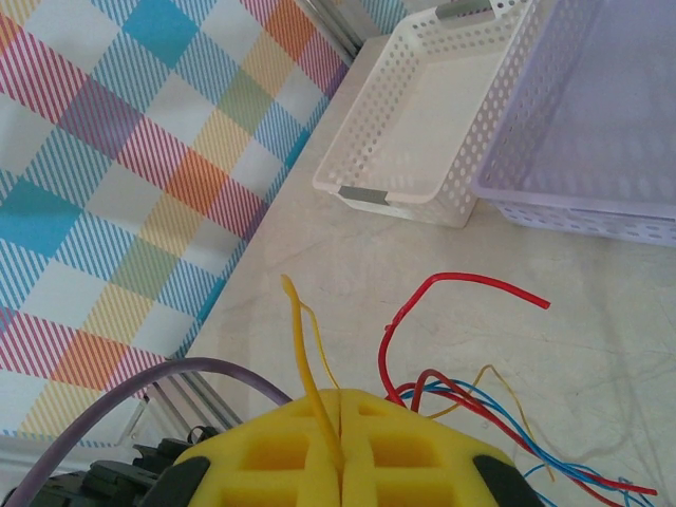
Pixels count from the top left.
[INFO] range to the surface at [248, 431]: 0.072 m
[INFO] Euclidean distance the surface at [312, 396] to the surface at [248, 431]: 0.015 m
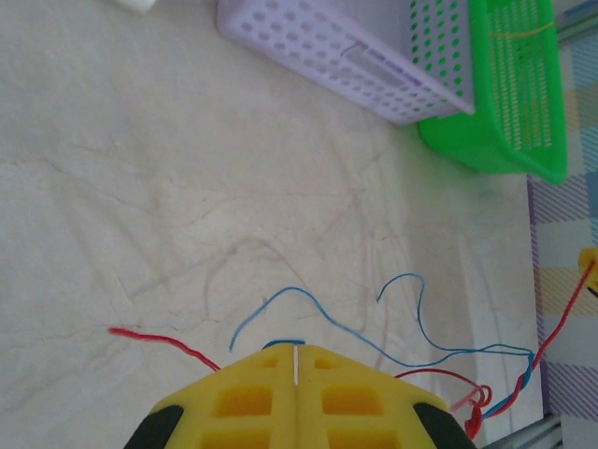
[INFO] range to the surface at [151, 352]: 0.214 m
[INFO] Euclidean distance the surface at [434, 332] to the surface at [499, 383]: 0.189 m
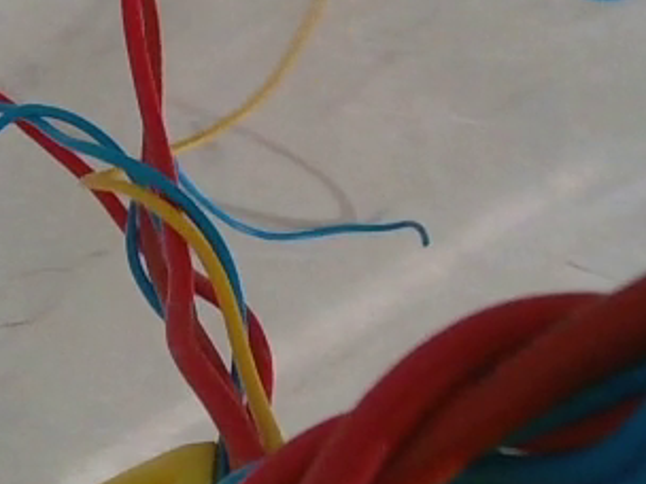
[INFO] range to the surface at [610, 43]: 0.240 m
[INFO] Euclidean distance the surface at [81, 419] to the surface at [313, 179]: 0.089 m
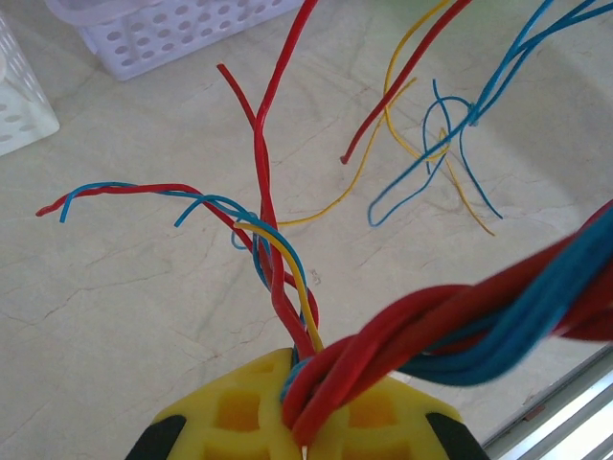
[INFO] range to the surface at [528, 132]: 0.326 m
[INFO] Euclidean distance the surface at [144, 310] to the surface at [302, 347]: 0.201 m
